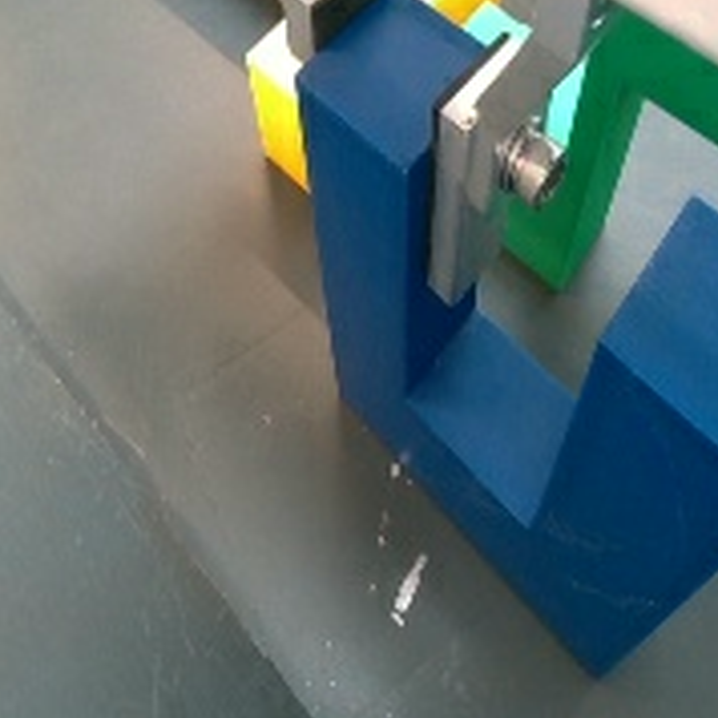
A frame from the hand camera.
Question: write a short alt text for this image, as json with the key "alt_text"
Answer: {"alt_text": "close-up of a metal gripper at a blue u-shaped block on a scuffed grey surface, with other colourful blocks behind"}

Question: Is the distance from the camera to pixel (207, 586) smaller than the distance from the camera to pixel (344, 260)? Return a boolean.
Answer: False

Question: From the camera's point of view, is pixel (469, 675) or pixel (167, 437) farther away?
Answer: pixel (167, 437)

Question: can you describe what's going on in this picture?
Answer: a chunky blue u-shaped block stands on a dark grey, scuffed surface, with a metal gripper finger up against the inside of one of its arms. behind it there are green, yellow and turquoise pieces, partly cut off or hidden.

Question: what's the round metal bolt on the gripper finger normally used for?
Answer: it's normally used to fasten parts together.

Question: Tell me the distance between the camera and the blue block at (530, 365). I need it in cm. Digits only.
Answer: 17.1

